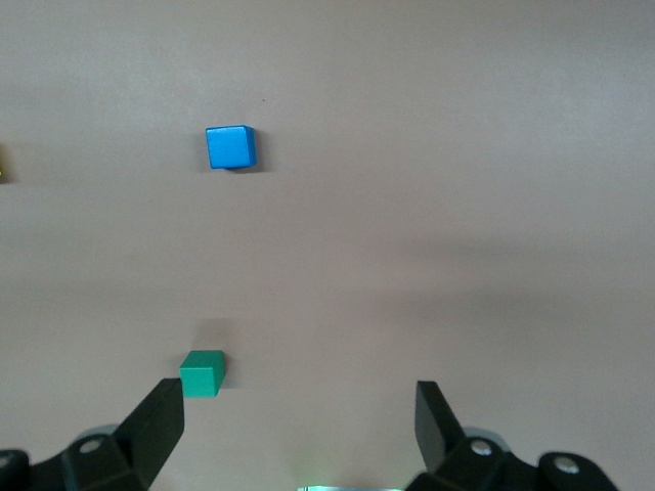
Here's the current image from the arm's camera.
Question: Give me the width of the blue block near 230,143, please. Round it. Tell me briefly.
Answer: 0.06 m wide.

